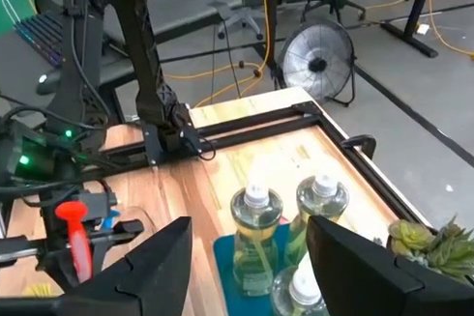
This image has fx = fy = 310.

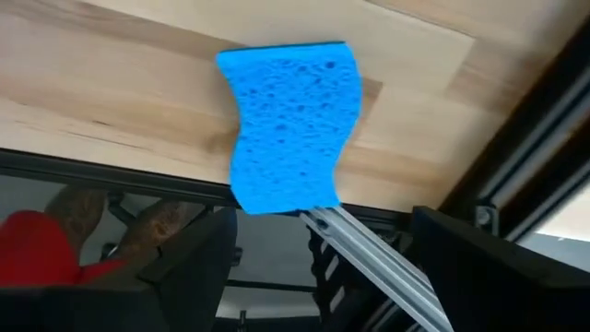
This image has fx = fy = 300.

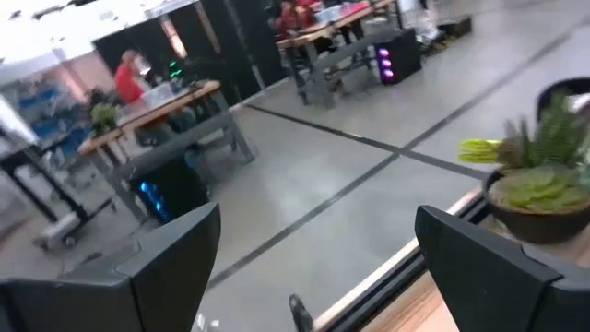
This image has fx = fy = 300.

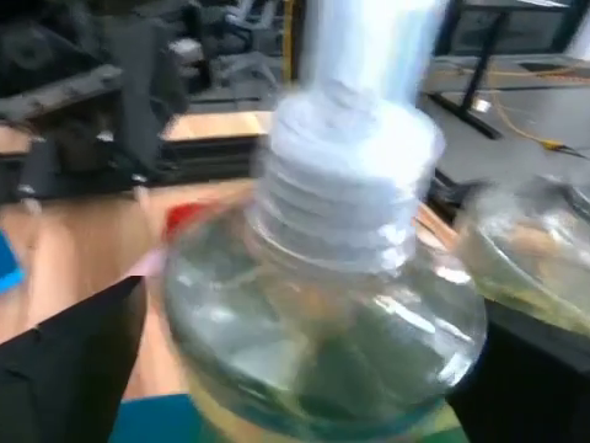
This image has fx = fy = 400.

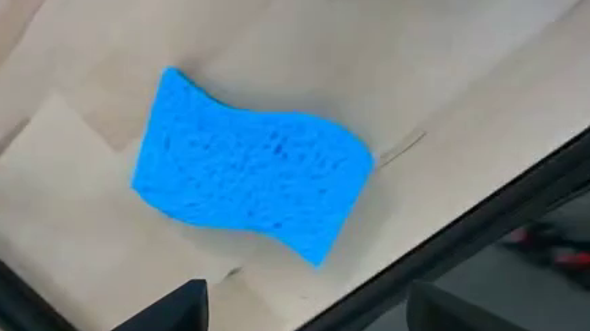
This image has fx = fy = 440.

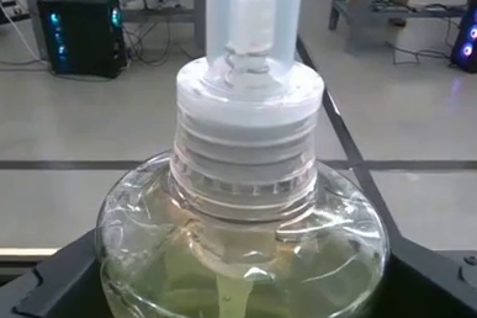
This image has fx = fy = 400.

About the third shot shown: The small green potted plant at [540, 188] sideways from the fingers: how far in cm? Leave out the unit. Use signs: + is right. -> 23.5
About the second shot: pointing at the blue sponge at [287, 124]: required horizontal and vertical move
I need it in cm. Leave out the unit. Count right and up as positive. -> (-1.8, 1.9)
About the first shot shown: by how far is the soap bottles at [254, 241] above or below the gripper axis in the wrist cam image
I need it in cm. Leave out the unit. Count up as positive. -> -15.8
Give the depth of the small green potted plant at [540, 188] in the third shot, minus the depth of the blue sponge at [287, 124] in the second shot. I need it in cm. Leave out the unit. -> 13.2
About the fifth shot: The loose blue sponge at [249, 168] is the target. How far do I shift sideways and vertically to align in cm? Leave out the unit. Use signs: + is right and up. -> (-2.2, 0.8)
